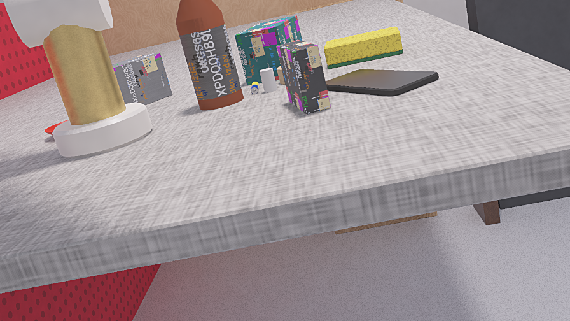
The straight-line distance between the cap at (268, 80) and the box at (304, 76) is 18.3 centimeters.
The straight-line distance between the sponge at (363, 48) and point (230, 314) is 143.4 centimeters.
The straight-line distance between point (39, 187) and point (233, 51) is 86.4 centimeters.
